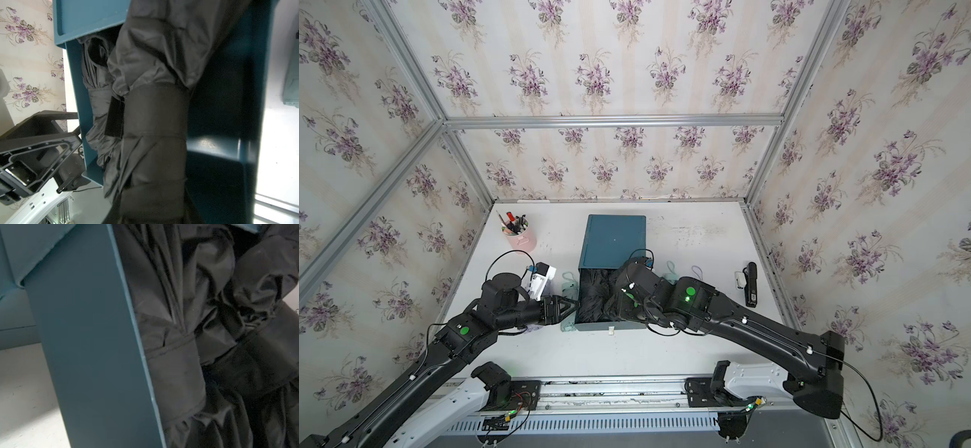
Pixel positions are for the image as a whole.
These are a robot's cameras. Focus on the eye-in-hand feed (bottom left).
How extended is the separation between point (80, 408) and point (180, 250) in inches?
2.97

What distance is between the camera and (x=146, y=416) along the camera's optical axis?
0.096 metres

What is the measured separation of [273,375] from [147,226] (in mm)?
108

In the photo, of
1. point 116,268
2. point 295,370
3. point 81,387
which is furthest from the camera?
point 295,370

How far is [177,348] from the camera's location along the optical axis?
0.116m

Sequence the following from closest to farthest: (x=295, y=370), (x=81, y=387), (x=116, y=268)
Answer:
(x=116, y=268) → (x=81, y=387) → (x=295, y=370)

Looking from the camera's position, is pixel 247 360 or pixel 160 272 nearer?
pixel 160 272

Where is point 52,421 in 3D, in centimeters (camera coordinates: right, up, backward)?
(-10.5, -8.6, -27.6)

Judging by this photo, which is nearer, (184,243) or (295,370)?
(184,243)

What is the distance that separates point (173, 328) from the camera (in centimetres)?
11.4

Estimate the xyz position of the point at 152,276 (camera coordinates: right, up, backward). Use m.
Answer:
(0.001, 0.021, -0.104)

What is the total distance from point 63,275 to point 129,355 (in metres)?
0.040

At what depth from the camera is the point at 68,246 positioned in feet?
0.326

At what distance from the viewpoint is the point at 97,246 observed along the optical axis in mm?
92

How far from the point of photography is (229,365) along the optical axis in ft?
0.547

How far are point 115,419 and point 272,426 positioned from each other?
10.7 centimetres

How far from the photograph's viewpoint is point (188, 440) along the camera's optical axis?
4.54 inches

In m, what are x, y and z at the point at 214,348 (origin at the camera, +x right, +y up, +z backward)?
(0.036, -0.007, -0.152)

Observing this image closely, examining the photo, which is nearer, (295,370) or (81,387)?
(81,387)

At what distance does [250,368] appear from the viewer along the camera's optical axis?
0.162 meters

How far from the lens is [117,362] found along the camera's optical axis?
0.098 metres

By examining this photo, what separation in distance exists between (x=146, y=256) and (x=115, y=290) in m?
0.020

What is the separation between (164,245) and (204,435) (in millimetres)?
80
